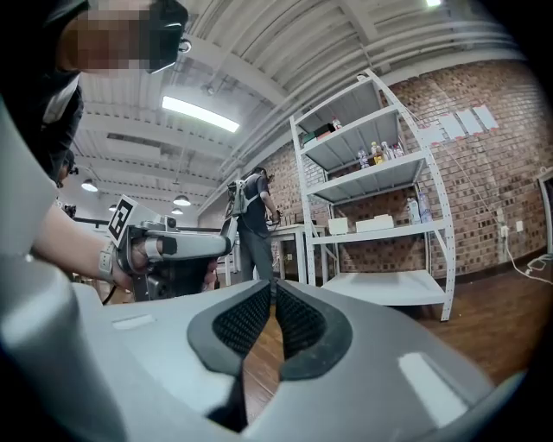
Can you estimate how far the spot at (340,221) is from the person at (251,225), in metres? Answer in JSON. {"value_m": 0.80}
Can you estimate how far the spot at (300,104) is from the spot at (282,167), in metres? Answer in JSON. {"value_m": 1.03}
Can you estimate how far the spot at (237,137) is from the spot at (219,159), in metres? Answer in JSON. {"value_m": 0.95}
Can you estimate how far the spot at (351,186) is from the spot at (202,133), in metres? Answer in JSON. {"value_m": 2.85}
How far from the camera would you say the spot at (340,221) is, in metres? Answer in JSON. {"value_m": 0.92}
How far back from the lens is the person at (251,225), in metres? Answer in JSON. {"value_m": 1.27}
